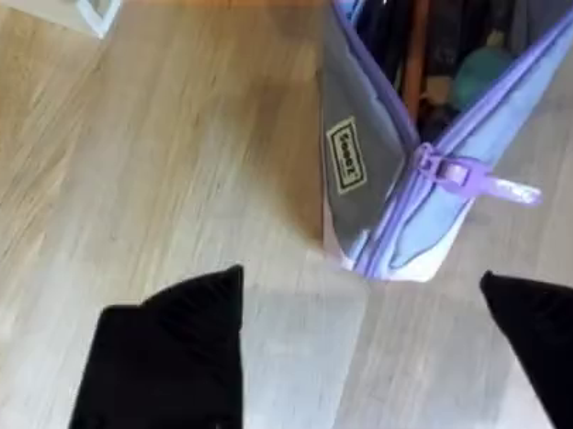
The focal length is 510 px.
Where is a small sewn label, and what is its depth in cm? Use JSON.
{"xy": [349, 164], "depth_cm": 29.2}
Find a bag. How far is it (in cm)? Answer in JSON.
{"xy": [405, 184], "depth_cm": 25.6}
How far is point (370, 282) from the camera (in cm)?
33.4
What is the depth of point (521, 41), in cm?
30.5
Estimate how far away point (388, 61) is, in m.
0.322
